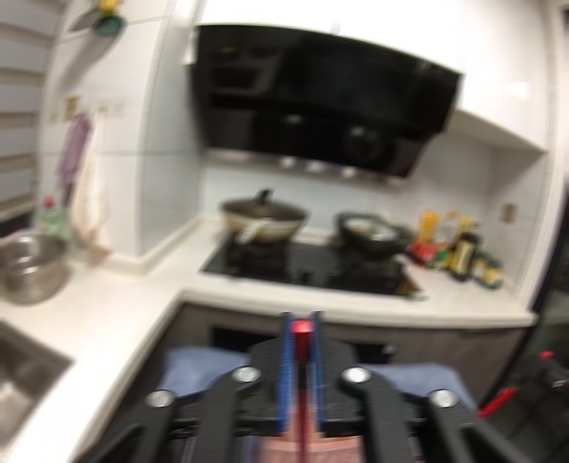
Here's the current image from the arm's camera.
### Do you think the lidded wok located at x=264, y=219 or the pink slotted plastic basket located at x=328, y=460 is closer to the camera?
The pink slotted plastic basket is in front.

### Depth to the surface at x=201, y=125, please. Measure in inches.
Somewhere near 43.3 in.

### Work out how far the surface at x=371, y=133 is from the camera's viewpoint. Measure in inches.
I'd say 40.4 in.

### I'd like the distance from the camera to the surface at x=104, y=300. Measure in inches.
Roughly 23.9 in.

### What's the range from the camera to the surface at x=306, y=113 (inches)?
I'd say 39.3 in.

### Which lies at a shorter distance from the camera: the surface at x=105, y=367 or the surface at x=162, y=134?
The surface at x=105, y=367 is closer to the camera.

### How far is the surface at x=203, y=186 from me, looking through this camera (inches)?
About 50.3 in from the camera.

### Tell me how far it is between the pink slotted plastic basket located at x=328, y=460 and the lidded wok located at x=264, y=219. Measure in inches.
About 29.1 in.

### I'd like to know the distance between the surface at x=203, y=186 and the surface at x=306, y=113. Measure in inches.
Somewhere around 23.1 in.

